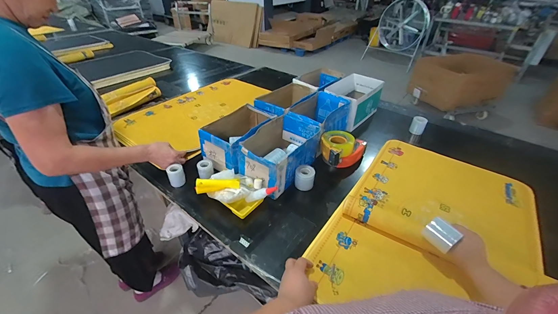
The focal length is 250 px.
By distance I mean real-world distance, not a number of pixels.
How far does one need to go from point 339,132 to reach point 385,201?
0.317 metres

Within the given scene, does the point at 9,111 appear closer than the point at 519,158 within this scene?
Yes

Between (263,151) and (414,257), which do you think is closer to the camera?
(414,257)

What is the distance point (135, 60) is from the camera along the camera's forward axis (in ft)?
6.957

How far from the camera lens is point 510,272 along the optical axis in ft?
1.876

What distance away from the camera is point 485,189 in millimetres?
875

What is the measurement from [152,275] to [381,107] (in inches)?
59.44

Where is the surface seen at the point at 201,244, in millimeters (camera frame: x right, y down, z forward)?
(-395, 447, 1268)

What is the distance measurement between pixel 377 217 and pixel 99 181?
0.889m

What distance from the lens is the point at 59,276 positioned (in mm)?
1484

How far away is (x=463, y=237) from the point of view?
1.896 feet

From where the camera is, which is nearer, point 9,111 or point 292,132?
point 9,111

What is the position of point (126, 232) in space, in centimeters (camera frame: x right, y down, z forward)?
(-59.9, 29.8, 97.4)

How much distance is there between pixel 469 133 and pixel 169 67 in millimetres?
1997

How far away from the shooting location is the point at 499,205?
812 mm

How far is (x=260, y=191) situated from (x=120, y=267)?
0.912 meters

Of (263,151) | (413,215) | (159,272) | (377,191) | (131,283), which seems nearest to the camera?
(413,215)

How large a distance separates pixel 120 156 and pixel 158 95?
80.1 cm

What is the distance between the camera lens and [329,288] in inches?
23.03

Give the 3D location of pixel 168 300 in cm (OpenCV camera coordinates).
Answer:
(-59.9, 77.4, 134.0)

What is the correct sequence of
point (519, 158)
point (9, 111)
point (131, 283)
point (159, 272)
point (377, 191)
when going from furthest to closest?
1. point (159, 272)
2. point (131, 283)
3. point (519, 158)
4. point (377, 191)
5. point (9, 111)

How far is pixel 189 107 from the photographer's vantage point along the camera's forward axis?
1.321 meters

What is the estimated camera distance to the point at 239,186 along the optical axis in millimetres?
777
